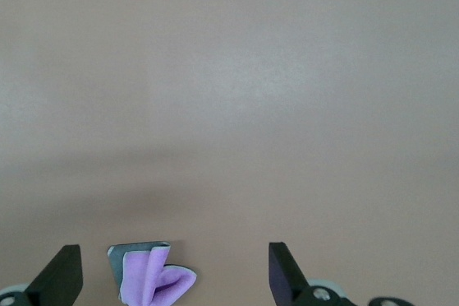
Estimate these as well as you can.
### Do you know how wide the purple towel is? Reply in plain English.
The width across the purple towel works out to 139 millimeters.

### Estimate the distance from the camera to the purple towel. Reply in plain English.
The camera sees the purple towel at a depth of 557 millimeters.

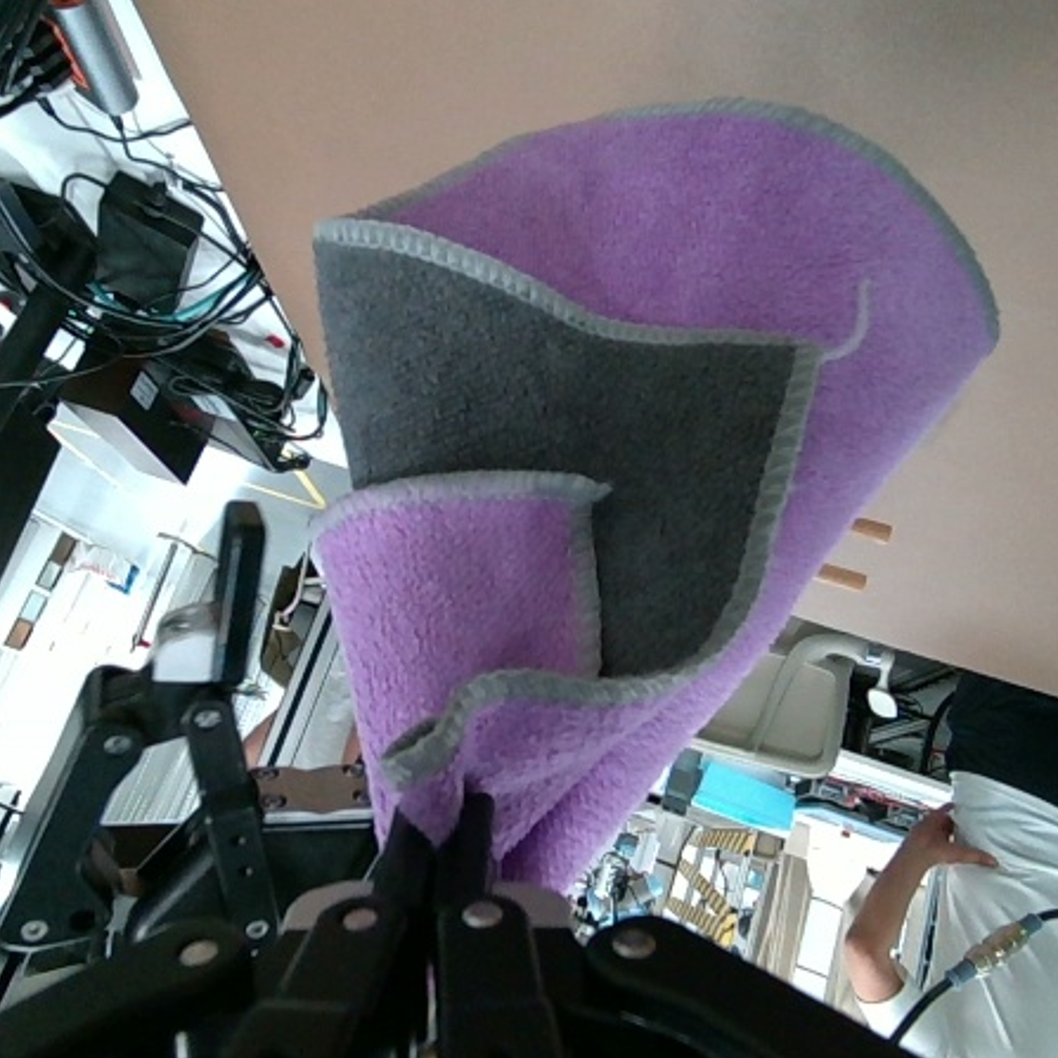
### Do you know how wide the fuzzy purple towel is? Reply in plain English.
The width across the fuzzy purple towel works out to 112 millimeters.

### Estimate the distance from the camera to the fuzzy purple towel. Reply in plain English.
The camera sees the fuzzy purple towel at a depth of 169 millimeters.

